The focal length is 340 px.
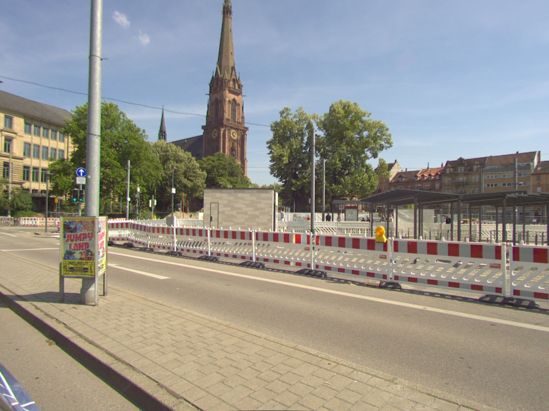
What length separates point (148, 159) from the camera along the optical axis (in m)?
60.6

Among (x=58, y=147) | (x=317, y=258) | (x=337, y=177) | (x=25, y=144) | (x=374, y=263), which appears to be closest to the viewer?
(x=374, y=263)

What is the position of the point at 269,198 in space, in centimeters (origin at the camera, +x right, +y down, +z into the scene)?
(-26, -35, 1761)

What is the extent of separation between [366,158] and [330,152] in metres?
6.71

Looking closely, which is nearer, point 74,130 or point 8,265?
point 8,265

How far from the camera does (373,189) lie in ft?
184

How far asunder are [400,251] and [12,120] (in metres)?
75.1

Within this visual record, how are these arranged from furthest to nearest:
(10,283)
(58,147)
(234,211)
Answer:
(58,147), (234,211), (10,283)

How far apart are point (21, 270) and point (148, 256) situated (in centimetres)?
524

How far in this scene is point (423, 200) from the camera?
1537cm

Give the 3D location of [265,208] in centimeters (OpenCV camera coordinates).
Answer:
(-49, 17, 1762)

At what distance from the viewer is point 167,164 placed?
71.3m

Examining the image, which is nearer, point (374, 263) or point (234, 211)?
point (374, 263)

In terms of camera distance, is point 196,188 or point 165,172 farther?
point 196,188

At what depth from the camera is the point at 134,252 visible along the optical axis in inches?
571

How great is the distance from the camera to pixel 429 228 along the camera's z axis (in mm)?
21741

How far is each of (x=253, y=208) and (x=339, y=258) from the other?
21.3ft

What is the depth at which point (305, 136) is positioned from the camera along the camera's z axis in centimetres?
6581

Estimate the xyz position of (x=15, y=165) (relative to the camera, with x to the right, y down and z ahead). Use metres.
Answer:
(-46.96, -7.05, 61.81)

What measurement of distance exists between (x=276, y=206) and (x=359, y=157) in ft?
125

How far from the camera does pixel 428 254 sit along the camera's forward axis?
7226mm

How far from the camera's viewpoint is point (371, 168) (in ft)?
196

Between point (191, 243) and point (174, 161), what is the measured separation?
53.0 meters
